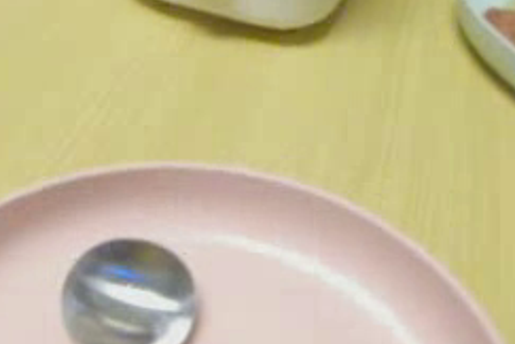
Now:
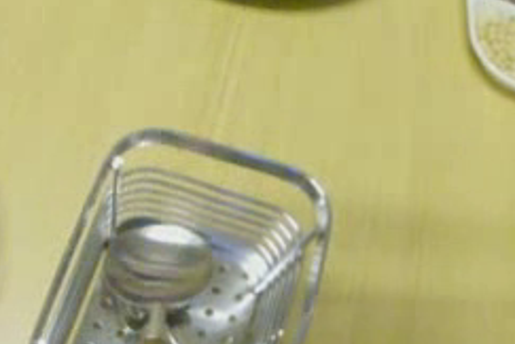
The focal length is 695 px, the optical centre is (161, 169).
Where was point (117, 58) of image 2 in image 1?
out of view
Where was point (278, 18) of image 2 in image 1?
out of view
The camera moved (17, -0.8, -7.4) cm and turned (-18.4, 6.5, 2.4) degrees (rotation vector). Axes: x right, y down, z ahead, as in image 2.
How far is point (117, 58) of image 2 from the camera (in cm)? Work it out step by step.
Same point in image 1: out of view, so can't triangulate
Estimated depth ≈ 36.5 cm
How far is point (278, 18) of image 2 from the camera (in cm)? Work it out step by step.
Same point in image 1: out of view, so can't triangulate
Estimated depth ≈ 38.7 cm
